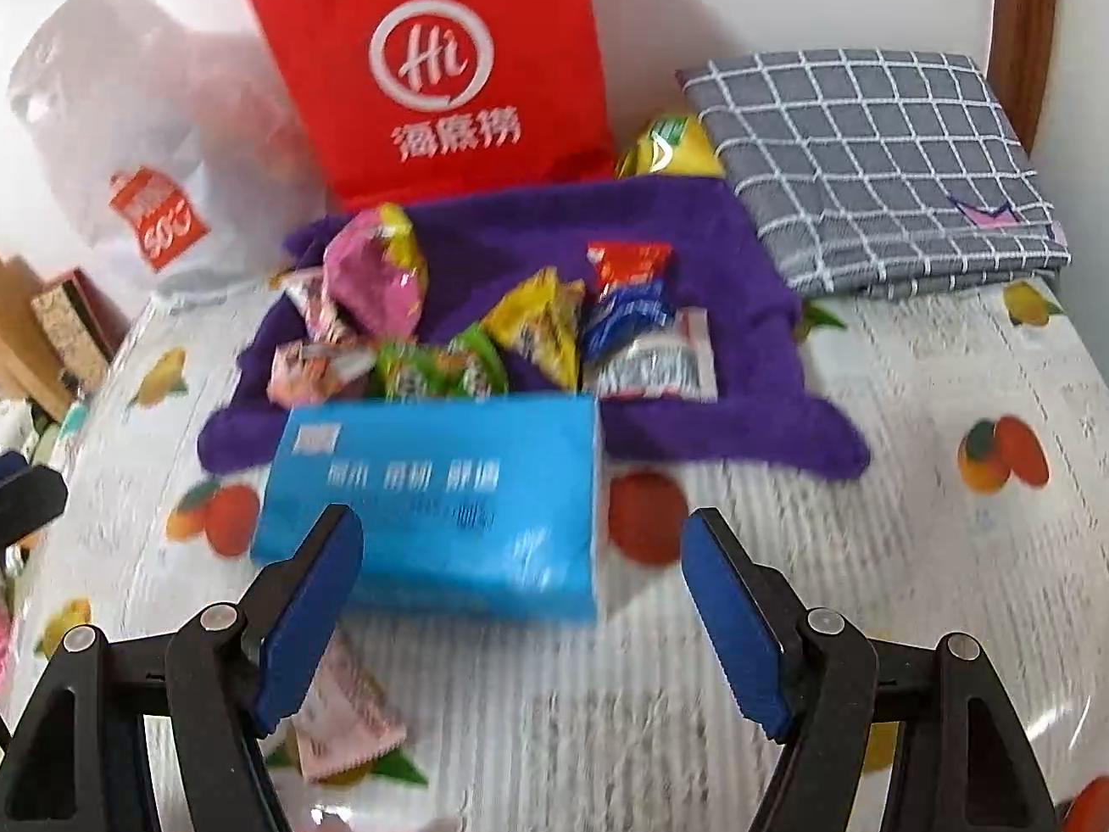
[INFO] width (the blue packet at 627,310): 3cm.
[INFO] object length the blue packet at 627,310: 5cm.
[INFO] distance camera to the blue tissue box: 20cm.
[INFO] camera-to-purple towel at 486,242 distance: 39cm.
[INFO] the pink snack packet at 344,724 distance to camera: 18cm.
